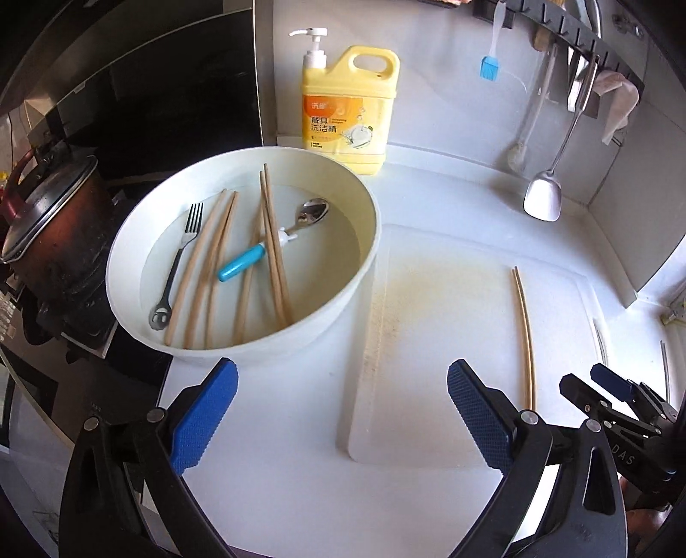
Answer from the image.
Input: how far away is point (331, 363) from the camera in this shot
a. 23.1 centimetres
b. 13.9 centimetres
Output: a. 23.1 centimetres
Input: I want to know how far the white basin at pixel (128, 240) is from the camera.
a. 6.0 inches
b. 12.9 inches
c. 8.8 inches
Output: c. 8.8 inches
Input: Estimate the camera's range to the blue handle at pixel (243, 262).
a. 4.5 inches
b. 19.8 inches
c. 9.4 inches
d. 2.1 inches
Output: c. 9.4 inches
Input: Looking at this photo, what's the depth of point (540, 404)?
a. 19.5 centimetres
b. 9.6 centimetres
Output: a. 19.5 centimetres
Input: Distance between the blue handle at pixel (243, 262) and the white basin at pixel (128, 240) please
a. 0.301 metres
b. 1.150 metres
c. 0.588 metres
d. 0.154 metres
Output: d. 0.154 metres
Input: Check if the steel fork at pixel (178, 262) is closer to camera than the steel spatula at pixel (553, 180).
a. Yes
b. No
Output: a. Yes
